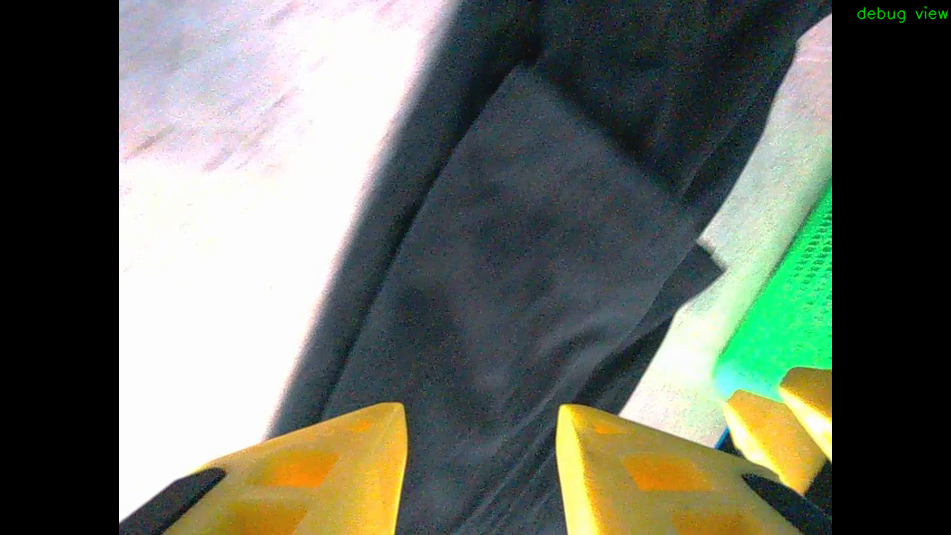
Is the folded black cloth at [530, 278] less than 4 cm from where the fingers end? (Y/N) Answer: N
